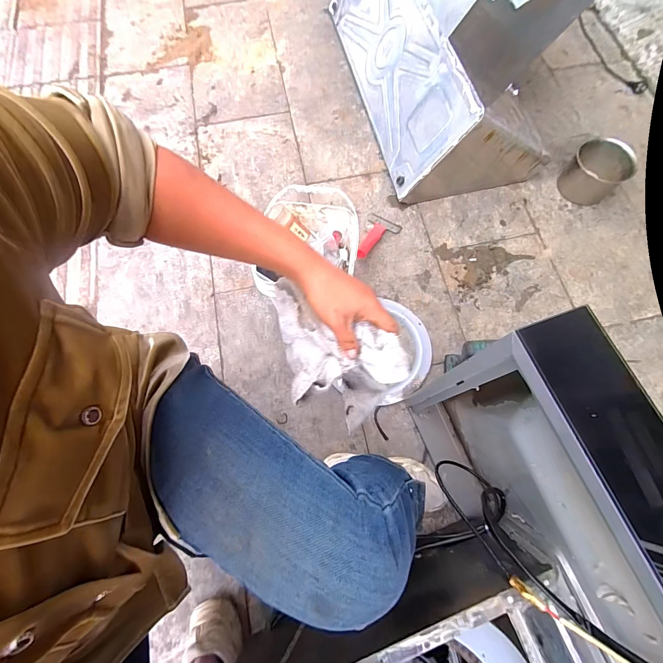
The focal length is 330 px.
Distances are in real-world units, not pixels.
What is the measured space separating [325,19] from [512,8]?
71.0cm

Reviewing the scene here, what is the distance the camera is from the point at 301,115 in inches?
42.01

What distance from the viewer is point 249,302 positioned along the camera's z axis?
33.86 inches

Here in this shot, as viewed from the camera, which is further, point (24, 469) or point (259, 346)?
point (259, 346)

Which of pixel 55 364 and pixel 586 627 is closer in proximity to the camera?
pixel 55 364

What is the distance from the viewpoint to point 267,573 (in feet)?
0.907

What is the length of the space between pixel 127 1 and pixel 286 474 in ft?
5.822

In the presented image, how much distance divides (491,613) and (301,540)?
12.22 inches

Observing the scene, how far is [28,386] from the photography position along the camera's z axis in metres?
0.156

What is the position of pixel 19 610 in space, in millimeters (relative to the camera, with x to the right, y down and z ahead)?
(-144, 129, 154)

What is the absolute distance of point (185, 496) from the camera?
0.312m

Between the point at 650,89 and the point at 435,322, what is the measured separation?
1239 mm

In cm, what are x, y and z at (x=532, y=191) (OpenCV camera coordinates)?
(60.7, -42.2, 100.4)

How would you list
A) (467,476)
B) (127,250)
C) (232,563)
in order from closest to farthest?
(232,563)
(467,476)
(127,250)

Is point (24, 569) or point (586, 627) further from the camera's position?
point (586, 627)

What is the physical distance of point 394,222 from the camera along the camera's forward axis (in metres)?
0.946

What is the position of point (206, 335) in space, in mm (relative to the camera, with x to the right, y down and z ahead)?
(-313, 9, 830)

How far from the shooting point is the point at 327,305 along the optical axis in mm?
347

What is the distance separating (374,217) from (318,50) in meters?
0.719

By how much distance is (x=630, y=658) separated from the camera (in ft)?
1.095

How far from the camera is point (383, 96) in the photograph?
100.1 cm

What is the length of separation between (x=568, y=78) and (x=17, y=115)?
1657mm

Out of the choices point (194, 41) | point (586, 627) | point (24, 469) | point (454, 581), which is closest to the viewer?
point (24, 469)
